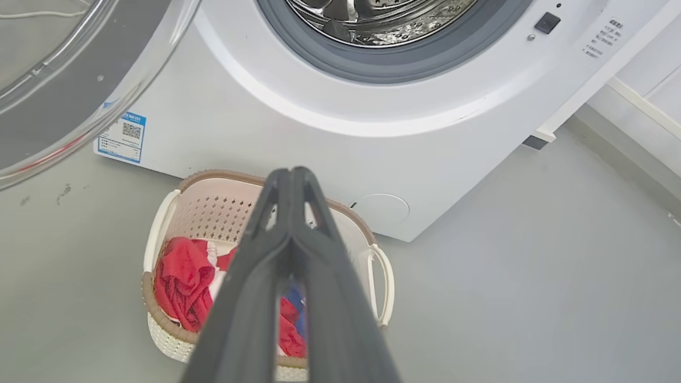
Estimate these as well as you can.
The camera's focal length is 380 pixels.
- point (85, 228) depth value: 53.9 cm
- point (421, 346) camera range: 68.1 cm
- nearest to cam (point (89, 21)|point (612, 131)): point (89, 21)
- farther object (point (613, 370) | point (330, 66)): point (613, 370)
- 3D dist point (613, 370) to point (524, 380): 26.9 cm
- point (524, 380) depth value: 74.1 cm
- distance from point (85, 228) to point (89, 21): 38.4 cm
